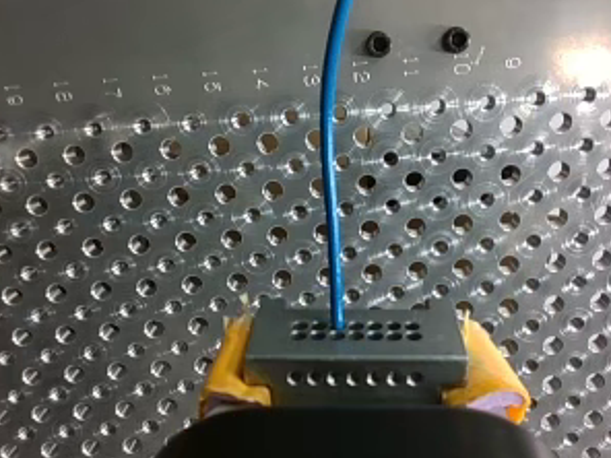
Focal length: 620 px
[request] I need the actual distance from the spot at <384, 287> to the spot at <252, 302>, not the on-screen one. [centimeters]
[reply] My estimate is 6.0 cm.
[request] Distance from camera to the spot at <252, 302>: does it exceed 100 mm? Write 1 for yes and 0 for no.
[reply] 1
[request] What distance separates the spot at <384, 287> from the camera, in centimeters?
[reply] Approximately 27.4 cm.
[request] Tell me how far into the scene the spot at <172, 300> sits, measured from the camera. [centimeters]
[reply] I'd say 28.2 cm.
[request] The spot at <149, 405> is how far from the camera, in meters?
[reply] 0.297 m from the camera.
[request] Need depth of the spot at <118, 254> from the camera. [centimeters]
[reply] It's roughly 27.7 cm from the lens.
